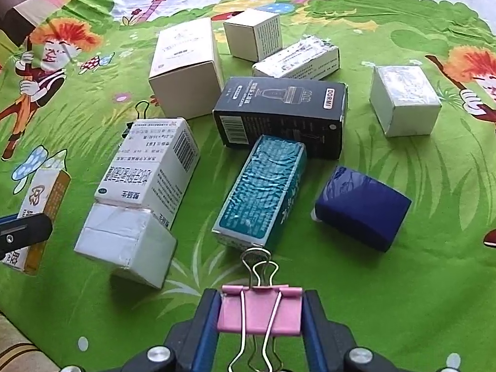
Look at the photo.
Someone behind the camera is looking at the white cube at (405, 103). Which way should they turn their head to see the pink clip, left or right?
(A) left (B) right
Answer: (A) left
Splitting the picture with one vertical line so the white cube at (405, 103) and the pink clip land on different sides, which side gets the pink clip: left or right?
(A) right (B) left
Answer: (B) left
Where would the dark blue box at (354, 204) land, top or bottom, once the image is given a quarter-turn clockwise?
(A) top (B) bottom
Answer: (B) bottom
